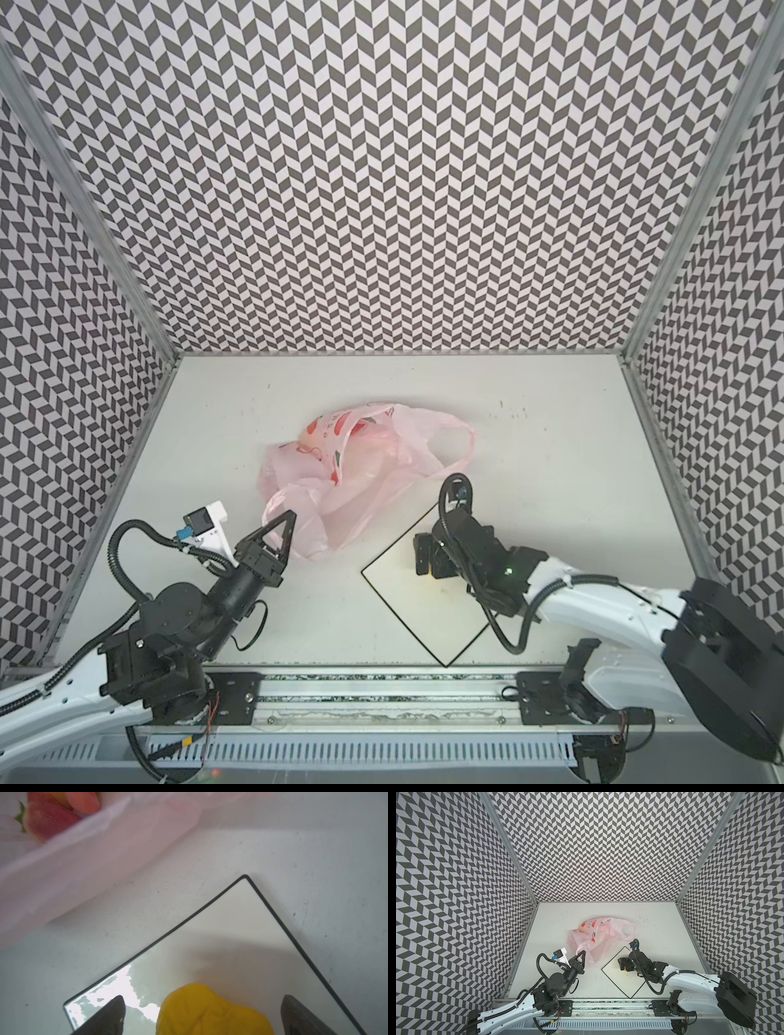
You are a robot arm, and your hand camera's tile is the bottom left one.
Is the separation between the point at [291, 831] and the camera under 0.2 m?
Yes.
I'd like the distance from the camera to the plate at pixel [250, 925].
0.139 m.
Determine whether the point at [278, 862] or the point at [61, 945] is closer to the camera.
The point at [278, 862].
